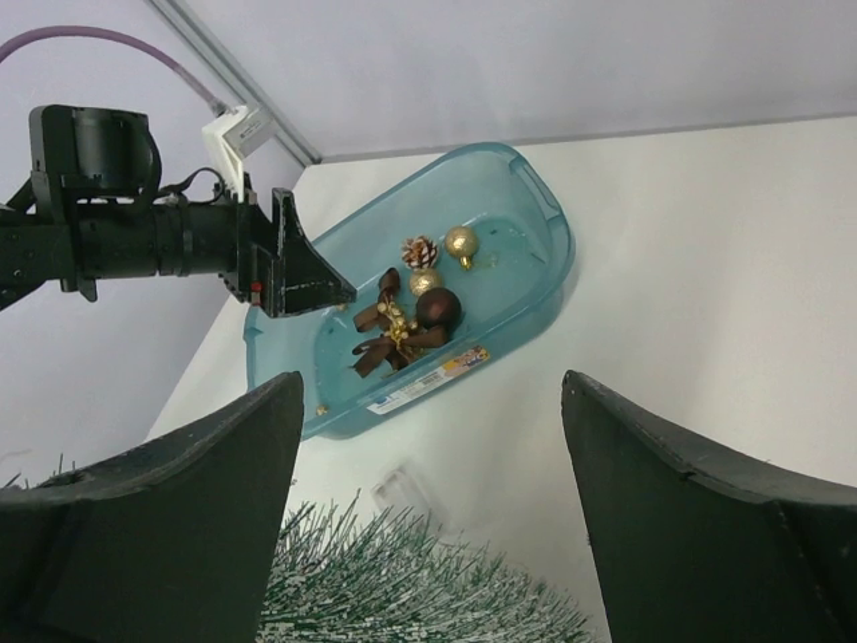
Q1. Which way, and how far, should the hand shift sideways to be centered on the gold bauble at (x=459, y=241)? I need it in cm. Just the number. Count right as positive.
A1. 3

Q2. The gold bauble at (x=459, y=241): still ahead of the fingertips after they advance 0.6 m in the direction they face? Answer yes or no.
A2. No

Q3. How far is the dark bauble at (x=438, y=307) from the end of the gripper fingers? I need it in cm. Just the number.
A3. 39

